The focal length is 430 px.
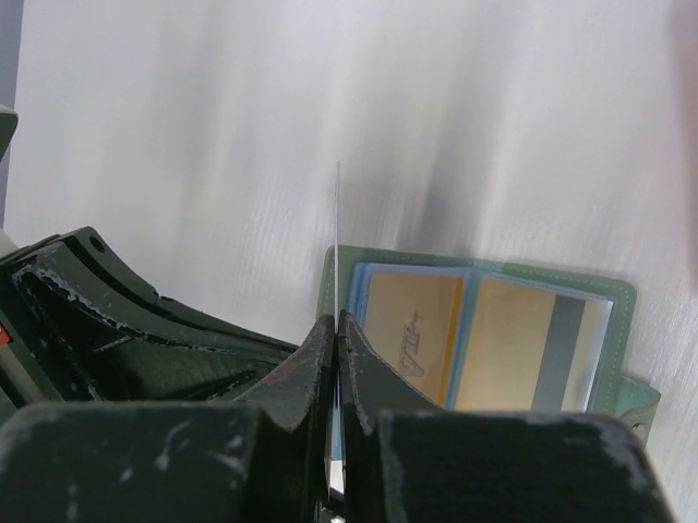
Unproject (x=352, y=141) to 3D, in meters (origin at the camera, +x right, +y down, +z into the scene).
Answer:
(0.002, -0.075, 0.257)

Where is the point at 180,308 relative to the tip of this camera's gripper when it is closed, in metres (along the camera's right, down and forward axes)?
(-0.067, -0.002, 0.030)

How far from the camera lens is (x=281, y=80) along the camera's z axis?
0.28 meters

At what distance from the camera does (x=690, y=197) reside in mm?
181

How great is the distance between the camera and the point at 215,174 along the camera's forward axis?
12.22 inches

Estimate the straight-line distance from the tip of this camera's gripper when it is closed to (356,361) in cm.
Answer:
4.9

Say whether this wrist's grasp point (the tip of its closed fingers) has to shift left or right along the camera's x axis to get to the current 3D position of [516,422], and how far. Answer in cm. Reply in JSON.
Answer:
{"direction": "right", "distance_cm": 1.7}

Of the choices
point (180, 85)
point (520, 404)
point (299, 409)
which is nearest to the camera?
point (299, 409)

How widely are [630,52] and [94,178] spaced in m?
0.40

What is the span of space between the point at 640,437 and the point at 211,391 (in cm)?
18.9

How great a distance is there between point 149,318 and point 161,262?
0.643ft

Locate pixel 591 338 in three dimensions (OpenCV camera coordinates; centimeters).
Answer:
(11.3, 3.4, 19.7)

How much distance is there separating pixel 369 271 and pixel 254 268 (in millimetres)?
127

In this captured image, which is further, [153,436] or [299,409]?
[299,409]

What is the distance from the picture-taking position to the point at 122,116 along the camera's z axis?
1.176ft

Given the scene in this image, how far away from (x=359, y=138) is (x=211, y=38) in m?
0.15

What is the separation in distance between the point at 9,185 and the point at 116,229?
0.19 meters

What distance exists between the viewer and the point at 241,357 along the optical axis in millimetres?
173

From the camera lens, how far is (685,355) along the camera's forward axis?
0.18 meters

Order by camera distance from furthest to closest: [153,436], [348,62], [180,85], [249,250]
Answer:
1. [180,85]
2. [249,250]
3. [348,62]
4. [153,436]

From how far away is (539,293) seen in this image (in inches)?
8.16

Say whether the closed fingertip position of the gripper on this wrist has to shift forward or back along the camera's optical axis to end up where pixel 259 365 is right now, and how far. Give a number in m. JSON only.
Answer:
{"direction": "forward", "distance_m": 0.028}

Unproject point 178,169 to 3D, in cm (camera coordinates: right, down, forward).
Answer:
(-13.1, -7.4, 32.8)

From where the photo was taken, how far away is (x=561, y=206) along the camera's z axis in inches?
8.07

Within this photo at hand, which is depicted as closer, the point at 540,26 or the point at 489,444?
the point at 489,444

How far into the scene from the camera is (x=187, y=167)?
0.32 metres

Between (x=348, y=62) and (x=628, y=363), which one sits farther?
(x=348, y=62)
